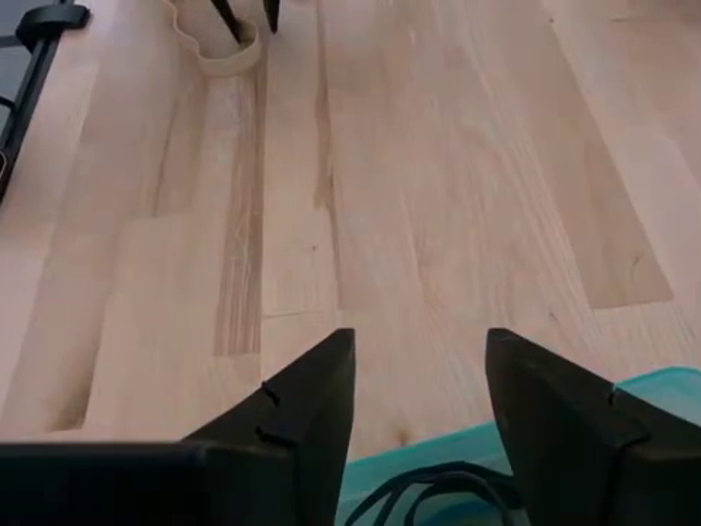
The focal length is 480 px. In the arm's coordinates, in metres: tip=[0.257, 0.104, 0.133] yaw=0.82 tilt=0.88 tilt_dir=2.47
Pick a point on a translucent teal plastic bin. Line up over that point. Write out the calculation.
Translucent teal plastic bin: pixel (681, 389)
Going straight down, the gripper lands at: (424, 444)
Offset right in the picture ≈ 0.102 m
Offset up in the picture ≈ 0.013 m
Picture right, in the arm's axes = (cos(yaw), sin(yaw)) = (cos(0.82), sin(0.82)) = (0.682, 0.731)
Picture up, in the arm's axes = (-sin(yaw), cos(yaw)) = (-0.731, 0.682)
Move = offset right * picture right + offset up * picture up = 0.102 * (0.682, 0.731) + 0.013 * (-0.731, 0.682) = (0.060, 0.083) m
Target = tip + move = (0.257, 0.104) + (0.060, 0.083) = (0.317, 0.187) m
Length of the move = sqrt(0.060^2 + 0.083^2) = 0.102 m
Lined up to begin with (within 0.02 m)? 0.102 >= 0.02, so no
